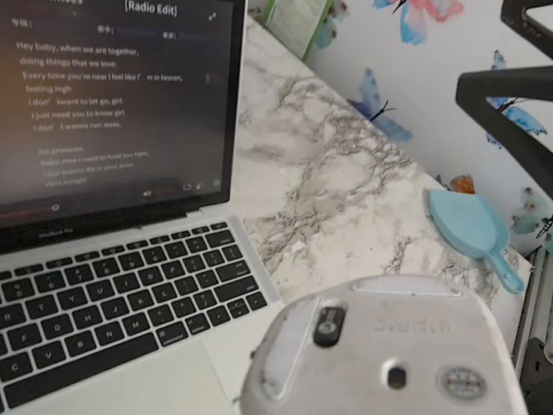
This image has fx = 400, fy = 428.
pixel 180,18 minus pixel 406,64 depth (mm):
-291
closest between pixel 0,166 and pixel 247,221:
pixel 0,166
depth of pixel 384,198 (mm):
585
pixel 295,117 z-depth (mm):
623
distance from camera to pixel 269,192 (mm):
523
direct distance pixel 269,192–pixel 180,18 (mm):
219
